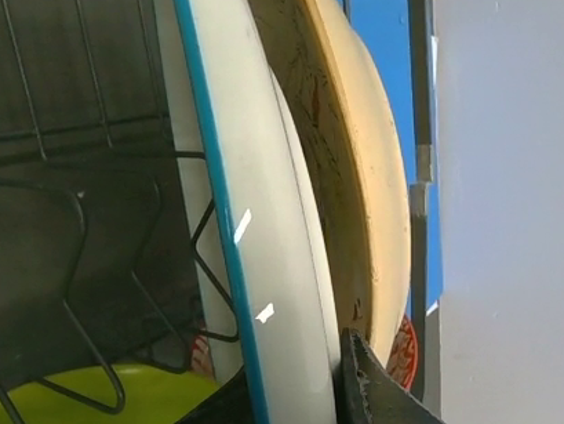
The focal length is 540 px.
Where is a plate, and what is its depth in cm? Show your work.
Pixel: (279, 297)
Endpoints: (227, 268), (312, 252)
Apparent size = √((312 - 227)² + (268 - 252)²) = 86 px
Actual size ≈ 1.4 cm
Distance = focal length × actual size / apparent size = 540 × 1.4 / 86 = 8.8 cm
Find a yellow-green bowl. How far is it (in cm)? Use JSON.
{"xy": [162, 397], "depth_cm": 23.7}
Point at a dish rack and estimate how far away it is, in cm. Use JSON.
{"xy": [43, 252], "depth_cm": 24.2}
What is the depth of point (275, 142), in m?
0.09
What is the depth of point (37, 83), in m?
0.23
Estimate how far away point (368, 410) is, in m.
0.09
